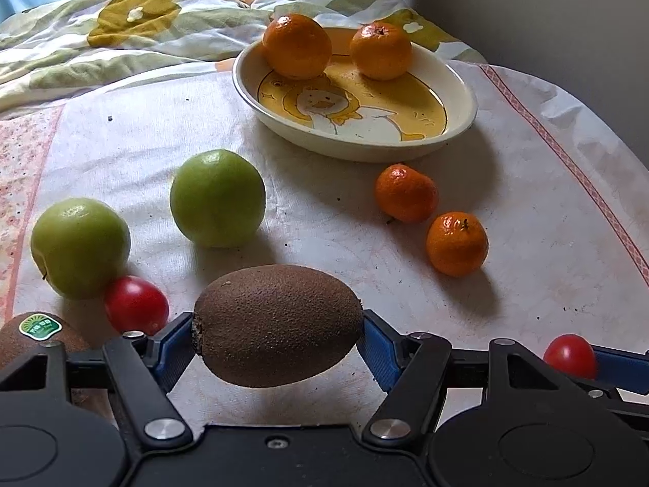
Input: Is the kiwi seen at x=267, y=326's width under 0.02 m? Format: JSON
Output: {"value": false}
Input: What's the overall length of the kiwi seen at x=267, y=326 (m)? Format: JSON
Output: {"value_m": 0.061}
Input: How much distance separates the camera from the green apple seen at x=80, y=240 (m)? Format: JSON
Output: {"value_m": 0.170}
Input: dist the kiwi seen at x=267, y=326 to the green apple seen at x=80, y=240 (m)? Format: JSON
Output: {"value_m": 0.108}
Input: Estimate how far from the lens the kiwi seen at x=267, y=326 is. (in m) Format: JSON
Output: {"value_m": 0.124}
